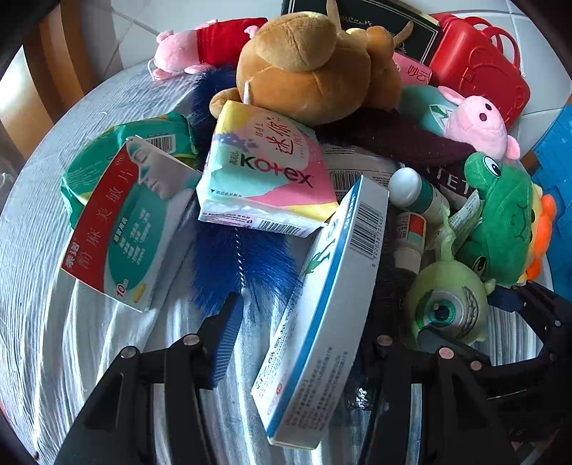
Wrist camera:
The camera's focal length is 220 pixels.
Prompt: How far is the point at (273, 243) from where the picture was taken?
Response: about 5.7 inches

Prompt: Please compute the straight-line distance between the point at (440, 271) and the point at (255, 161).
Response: about 5.4 inches

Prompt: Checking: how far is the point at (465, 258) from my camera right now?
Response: about 6.2 inches

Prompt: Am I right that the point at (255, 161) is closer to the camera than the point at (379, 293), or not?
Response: yep

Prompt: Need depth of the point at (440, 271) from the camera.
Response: about 4.8 inches

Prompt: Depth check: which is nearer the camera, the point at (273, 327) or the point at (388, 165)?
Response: the point at (273, 327)

